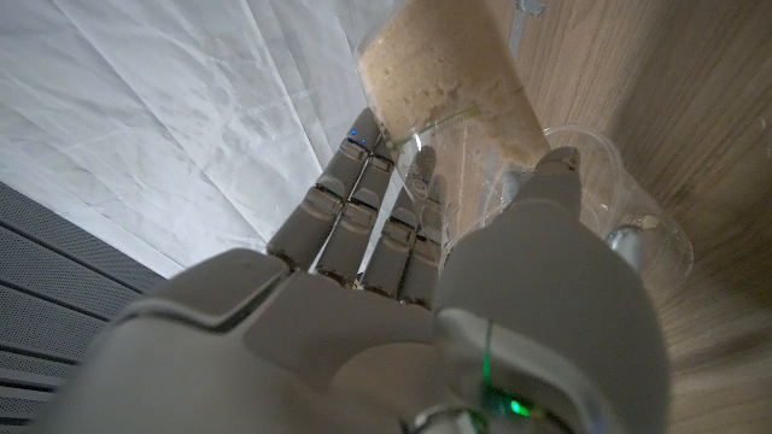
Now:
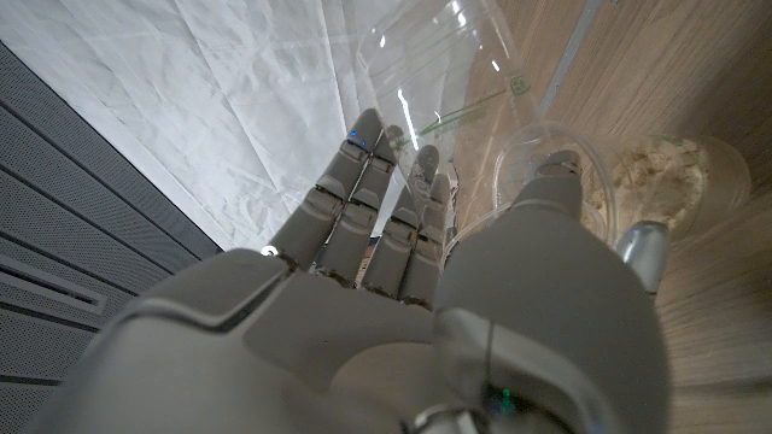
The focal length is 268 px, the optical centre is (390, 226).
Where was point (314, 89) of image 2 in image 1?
[285, 144]
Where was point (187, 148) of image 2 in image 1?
[174, 226]
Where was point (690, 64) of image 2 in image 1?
[613, 61]
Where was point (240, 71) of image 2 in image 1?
[212, 145]
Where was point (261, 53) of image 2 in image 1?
[228, 124]
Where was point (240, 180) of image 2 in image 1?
[231, 244]
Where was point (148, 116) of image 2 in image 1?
[132, 205]
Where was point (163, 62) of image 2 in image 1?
[138, 153]
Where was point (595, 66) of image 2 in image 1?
[534, 74]
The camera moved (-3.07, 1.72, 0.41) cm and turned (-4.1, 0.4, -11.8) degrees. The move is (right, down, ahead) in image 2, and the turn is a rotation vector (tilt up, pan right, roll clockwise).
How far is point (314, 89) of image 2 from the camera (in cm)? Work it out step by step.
In image 1: (285, 144)
Lens distortion: small, but non-square pixels can throw off triangulation
Depth ≈ 58.6 cm
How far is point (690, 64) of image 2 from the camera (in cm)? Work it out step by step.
In image 1: (613, 61)
Lens distortion: small, but non-square pixels can throw off triangulation
Depth ≈ 22.1 cm
